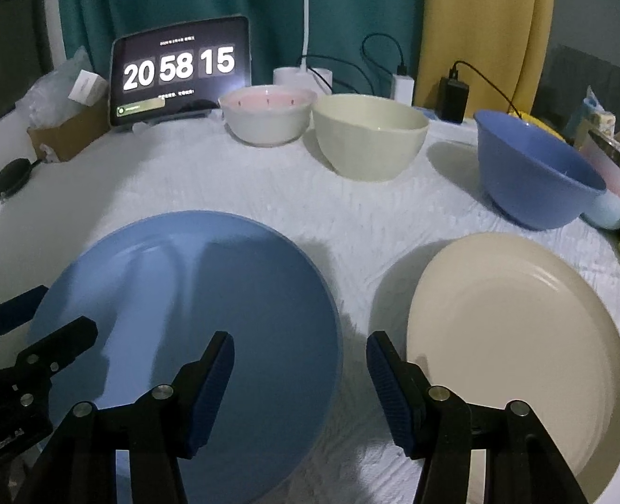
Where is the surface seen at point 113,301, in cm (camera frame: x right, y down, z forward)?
(-13.2, 3.3, 16.0)

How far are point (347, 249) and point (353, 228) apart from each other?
0.025 m

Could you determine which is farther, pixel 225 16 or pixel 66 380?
pixel 225 16

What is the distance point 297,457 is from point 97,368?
127 mm

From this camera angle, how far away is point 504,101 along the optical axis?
0.364 meters

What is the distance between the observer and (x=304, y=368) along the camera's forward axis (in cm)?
13.7

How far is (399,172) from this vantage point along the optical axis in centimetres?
28.1

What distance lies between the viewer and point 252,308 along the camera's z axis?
0.168 metres

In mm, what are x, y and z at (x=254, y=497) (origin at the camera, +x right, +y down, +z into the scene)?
(-21, 95, 81)

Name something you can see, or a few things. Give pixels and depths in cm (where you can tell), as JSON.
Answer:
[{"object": "blue bowl", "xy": [533, 173], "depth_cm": 18.1}, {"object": "cardboard box", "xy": [67, 131], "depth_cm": 30.3}, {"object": "cable", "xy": [11, 176]}, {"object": "blue plate", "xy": [209, 319], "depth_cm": 16.1}, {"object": "clock", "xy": [180, 70], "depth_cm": 36.9}, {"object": "cream bowl", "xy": [369, 136], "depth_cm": 22.8}]

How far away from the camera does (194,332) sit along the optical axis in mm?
154

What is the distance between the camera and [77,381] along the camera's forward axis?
0.119 meters

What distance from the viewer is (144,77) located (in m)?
0.358

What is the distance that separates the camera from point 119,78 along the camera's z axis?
346 mm

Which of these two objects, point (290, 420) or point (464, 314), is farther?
point (464, 314)

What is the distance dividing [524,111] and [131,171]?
2.018ft
